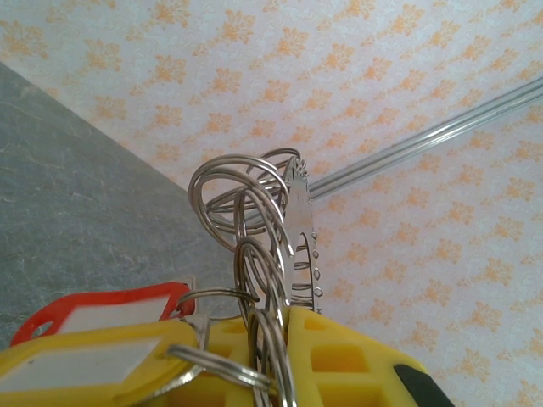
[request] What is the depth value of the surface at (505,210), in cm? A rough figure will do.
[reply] 70cm
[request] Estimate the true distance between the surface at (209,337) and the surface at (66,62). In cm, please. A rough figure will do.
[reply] 53cm
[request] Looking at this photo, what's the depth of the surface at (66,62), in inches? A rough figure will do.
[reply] 19in
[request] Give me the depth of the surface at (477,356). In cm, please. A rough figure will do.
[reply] 63cm
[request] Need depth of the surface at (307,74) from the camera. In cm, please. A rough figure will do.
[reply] 60cm
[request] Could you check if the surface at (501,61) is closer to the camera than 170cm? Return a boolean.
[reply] true
